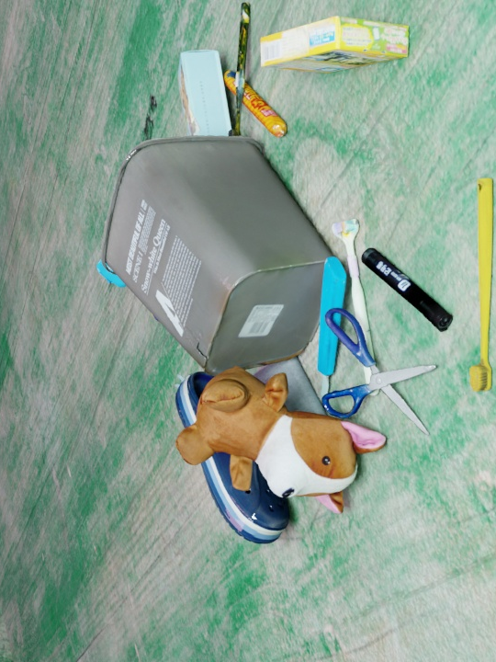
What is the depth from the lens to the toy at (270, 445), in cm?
89.9
